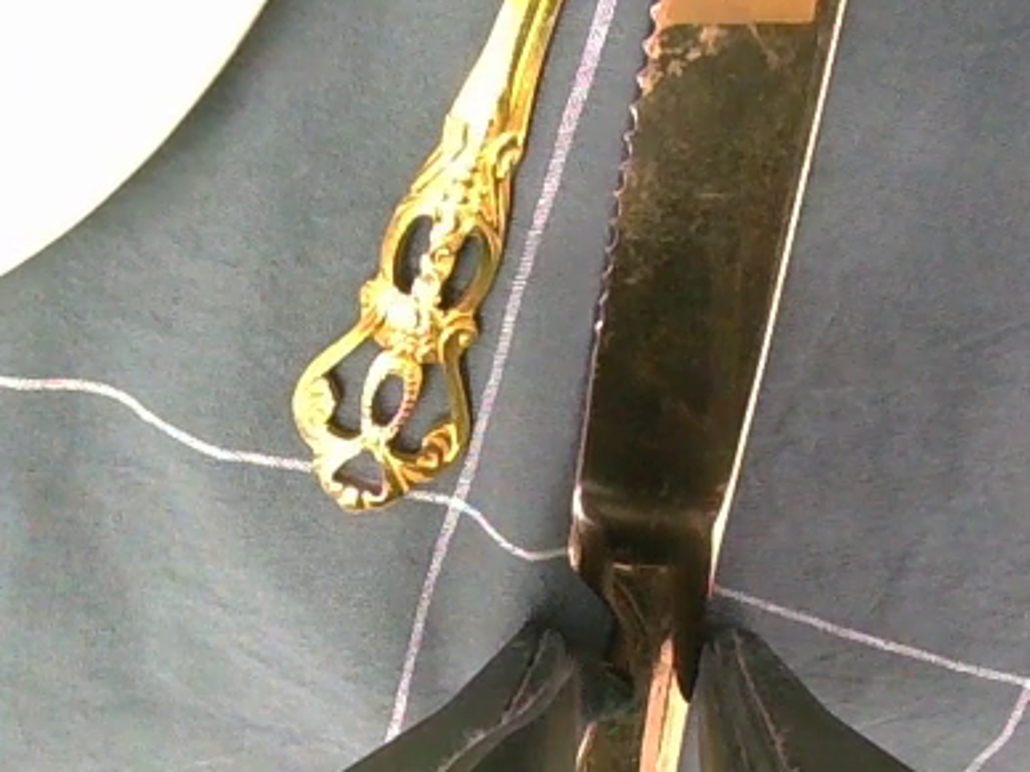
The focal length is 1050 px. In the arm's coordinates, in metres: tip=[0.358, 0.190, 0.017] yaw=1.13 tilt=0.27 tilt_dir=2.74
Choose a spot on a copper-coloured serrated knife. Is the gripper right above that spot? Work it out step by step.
Copper-coloured serrated knife: pixel (747, 11)
Where the gripper would land: (637, 645)
Error right in the image ≈ 0.011 m
Error up in the image ≈ 0.083 m
Image right, in the arm's axes = (cos(yaw), sin(yaw)) = (cos(1.13), sin(1.13)) = (0.427, 0.904)
Image up, in the arm's axes = (-sin(yaw), cos(yaw)) = (-0.904, 0.427)
Move = error right · image right + error up · image up = 0.011 · (0.427, 0.904) + 0.083 · (-0.904, 0.427) = (-0.070, 0.045) m
New position = tip + move = (0.358, 0.190) + (-0.070, 0.045) = (0.288, 0.235) m
Length of the move = √((-0.070)² + 0.045²) = 0.083 m
Lined up (within 0.02 m)? 0.083 ≥ 0.02, so no
